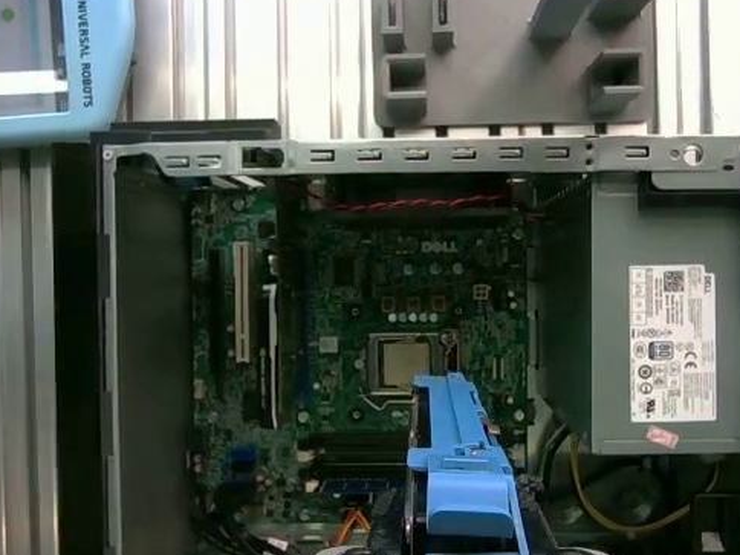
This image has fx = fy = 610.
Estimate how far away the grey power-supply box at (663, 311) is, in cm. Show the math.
Physical span ≈ 13.7 cm
Opposite edges: (663, 173), (663, 453)
Span in the image = 453 - 173 = 280 px
Depth = focal length · physical span / span in the image = 610 · 13.7 / 280 = 29.8 cm
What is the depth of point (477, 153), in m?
0.283
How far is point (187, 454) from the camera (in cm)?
42.6
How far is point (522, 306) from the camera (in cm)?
44.0
